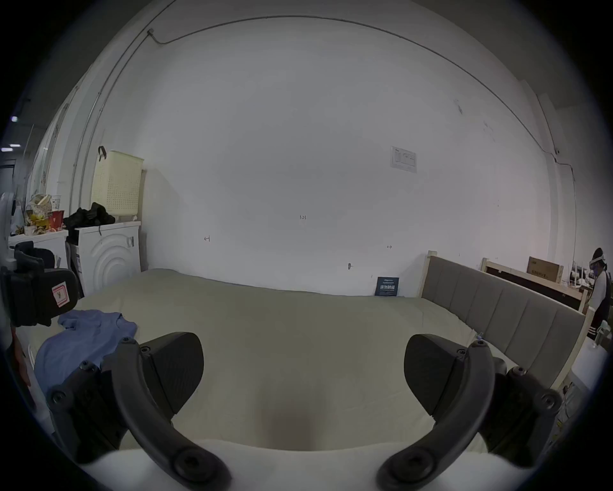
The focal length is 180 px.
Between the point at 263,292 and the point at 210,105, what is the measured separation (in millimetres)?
1447

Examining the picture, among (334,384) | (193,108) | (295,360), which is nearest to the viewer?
(334,384)

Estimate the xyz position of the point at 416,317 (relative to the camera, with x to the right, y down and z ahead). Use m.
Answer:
(0.591, 0.386, 0.818)

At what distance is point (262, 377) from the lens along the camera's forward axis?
41.5cm

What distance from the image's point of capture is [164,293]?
76.0cm

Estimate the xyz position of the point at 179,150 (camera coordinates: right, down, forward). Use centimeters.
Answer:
(-96.7, -72.6, 104.1)

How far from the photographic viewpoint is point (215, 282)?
1080 mm

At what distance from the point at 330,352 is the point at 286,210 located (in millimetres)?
842

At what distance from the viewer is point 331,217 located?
1.131m

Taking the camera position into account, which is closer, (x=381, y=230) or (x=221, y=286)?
(x=221, y=286)

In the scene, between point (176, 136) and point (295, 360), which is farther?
point (176, 136)

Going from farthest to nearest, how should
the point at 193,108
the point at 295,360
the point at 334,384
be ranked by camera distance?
1. the point at 193,108
2. the point at 295,360
3. the point at 334,384

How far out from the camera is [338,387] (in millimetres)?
402

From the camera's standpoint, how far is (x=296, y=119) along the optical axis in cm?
103.7

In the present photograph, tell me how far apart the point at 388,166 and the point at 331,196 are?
465 millimetres

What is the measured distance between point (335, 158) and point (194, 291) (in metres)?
1.176

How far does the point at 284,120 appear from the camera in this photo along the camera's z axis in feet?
3.402

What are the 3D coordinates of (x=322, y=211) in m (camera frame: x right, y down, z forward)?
(0.098, -0.217, 1.125)

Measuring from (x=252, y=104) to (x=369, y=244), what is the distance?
4.270 feet

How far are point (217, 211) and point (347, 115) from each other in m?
1.110

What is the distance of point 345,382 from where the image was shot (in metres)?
0.421

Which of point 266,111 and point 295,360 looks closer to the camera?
point 295,360

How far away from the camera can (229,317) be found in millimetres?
701
